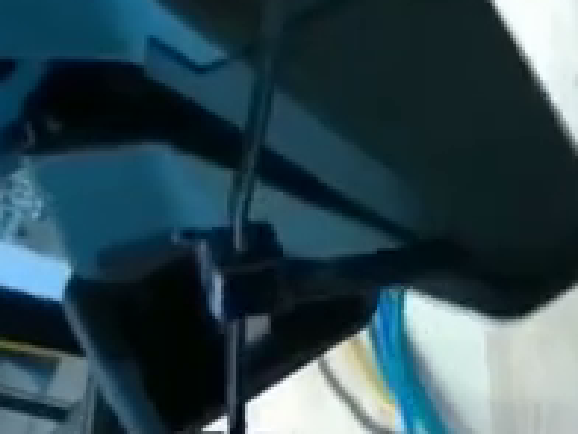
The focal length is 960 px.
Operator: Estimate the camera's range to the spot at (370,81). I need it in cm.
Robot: 11.5
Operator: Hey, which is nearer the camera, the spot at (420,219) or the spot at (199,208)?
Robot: spot at (420,219)
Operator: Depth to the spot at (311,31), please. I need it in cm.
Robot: 11.6
